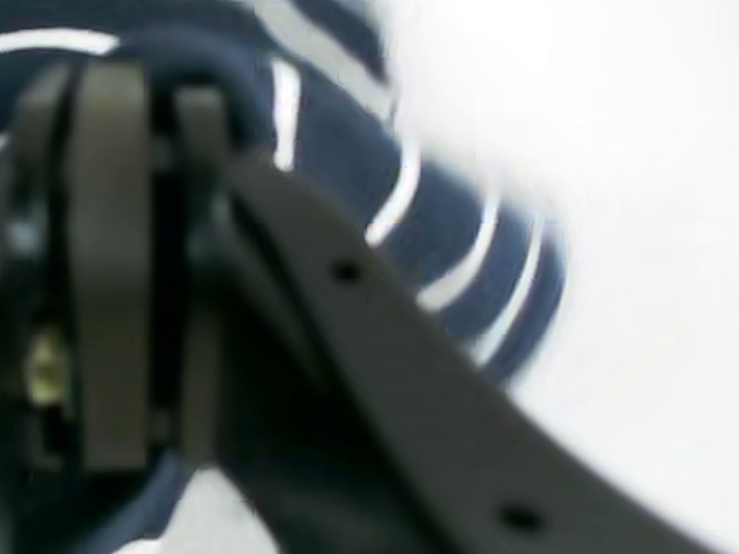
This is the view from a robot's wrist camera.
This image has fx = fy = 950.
How much farther away does the spot at pixel (x=502, y=82) sit than the spot at pixel (x=352, y=328)? Round it.
21 centimeters.
How much farther away does the spot at pixel (x=499, y=11) sit than the spot at pixel (x=386, y=546)? Round it.
23 centimeters.
How much farther away does the spot at pixel (x=701, y=56) sit than the spot at pixel (x=300, y=284)? Round it.
21 centimeters.
Need depth of the spot at pixel (x=720, y=494) from the camera. Round it.
26 centimeters.
Work out how far the spot at pixel (x=386, y=546) is from the spot at pixel (x=502, y=82). Round it.
23 centimeters.
If I drew a straight line from the spot at pixel (x=720, y=494) to the spot at pixel (x=300, y=284), how long would it be? Round it.
20 centimeters.
